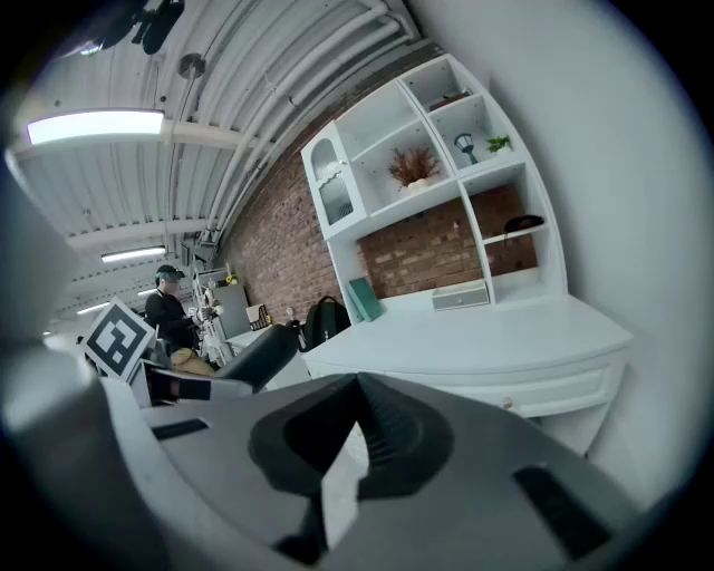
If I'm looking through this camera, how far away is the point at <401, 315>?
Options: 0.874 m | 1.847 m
0.874 m

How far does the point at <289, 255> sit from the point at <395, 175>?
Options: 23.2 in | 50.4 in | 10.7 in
50.4 in

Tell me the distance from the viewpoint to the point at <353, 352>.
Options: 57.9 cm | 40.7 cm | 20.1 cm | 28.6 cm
57.9 cm

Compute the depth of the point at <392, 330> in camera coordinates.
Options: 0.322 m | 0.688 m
0.688 m

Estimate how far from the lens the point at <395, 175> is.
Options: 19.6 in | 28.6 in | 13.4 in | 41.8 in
28.6 in

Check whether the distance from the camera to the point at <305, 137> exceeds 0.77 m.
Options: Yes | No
Yes

